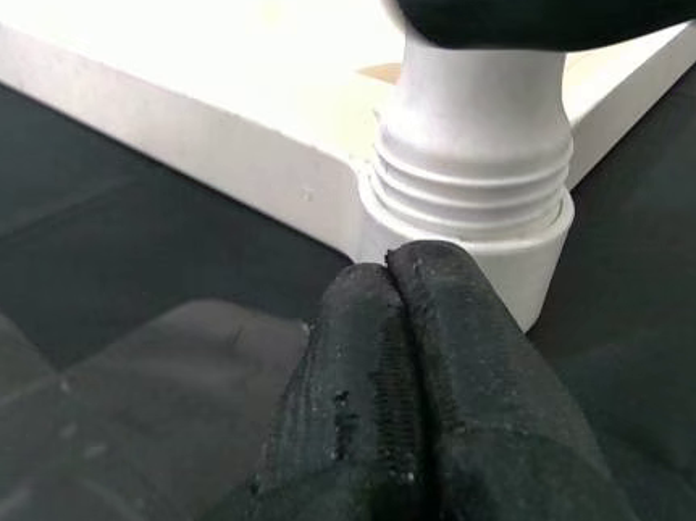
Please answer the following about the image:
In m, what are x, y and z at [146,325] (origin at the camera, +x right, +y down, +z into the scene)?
(-0.051, 0.016, 0.165)

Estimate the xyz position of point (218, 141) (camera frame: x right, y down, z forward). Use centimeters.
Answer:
(-4.0, -3.7, 19.9)

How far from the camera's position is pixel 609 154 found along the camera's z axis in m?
0.255

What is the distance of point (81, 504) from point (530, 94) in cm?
11.7

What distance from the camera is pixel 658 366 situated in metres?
0.161

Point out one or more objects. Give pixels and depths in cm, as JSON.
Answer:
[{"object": "socket", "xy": [470, 233], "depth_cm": 13.8}]

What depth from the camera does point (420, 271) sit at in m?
0.087

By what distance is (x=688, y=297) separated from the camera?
18.5 centimetres

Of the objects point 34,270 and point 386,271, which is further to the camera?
point 34,270

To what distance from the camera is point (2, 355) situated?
0.156 metres

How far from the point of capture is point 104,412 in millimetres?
144

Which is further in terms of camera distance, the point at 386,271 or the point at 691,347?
the point at 691,347

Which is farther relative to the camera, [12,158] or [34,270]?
[12,158]

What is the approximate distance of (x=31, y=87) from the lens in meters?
0.258

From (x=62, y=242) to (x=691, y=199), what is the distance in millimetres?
212

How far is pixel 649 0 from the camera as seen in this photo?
71mm

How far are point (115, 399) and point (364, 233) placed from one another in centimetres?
6.7

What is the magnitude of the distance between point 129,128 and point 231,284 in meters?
0.086
